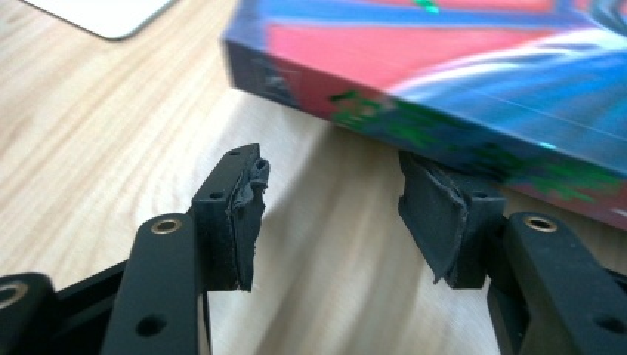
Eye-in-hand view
Work out how far the spot at 263,249 is from the camera's viewpoint. Use cm.
10.5cm.
Depth estimate for the spot at 238,203, please. Use cm.
7.5cm.
Estimate the camera's range to the spot at 117,21. Use cm.
16.0cm.
Order the spot at 232,182 and the spot at 395,150 by distance to the camera: which is closest?
The spot at 232,182.
